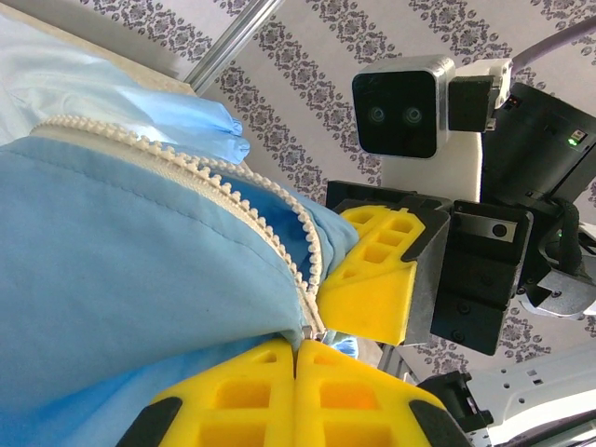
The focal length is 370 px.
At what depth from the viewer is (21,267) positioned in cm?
8.9

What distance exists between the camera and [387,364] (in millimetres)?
675

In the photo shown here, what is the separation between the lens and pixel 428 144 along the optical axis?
17.0 cm

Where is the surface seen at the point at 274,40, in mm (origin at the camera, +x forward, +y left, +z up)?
(801, 39, 409)

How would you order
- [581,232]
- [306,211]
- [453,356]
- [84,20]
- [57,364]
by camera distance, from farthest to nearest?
[453,356]
[84,20]
[581,232]
[306,211]
[57,364]

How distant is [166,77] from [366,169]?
0.449m

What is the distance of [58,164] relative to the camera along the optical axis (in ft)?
0.324

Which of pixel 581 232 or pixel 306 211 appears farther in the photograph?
pixel 581 232

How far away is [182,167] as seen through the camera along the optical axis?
0.099 m

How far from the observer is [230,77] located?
85.0 cm

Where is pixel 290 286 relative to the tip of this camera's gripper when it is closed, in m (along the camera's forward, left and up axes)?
(0.004, 0.001, 0.018)

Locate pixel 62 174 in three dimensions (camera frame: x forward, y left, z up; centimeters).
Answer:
(9.8, 6.2, 1.4)

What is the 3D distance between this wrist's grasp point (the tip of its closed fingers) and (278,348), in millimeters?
12

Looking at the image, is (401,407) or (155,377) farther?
(155,377)

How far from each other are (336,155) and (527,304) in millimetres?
551

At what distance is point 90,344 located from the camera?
92 millimetres

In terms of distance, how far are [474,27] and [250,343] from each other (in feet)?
2.481

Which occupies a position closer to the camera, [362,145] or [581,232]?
[362,145]

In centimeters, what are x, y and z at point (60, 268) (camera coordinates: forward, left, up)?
(9.1, 5.8, -1.1)

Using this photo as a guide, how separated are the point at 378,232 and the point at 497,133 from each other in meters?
0.125

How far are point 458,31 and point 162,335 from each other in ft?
2.507

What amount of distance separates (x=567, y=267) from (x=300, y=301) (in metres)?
0.223

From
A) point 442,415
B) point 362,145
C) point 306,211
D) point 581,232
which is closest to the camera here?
point 442,415

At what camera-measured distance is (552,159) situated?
0.211 m

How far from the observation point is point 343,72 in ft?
2.452

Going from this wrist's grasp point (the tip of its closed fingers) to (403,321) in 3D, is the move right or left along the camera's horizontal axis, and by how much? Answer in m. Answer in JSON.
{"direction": "right", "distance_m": 0.041}

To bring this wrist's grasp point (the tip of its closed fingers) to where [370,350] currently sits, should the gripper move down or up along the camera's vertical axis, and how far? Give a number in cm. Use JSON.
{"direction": "down", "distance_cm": 18.9}
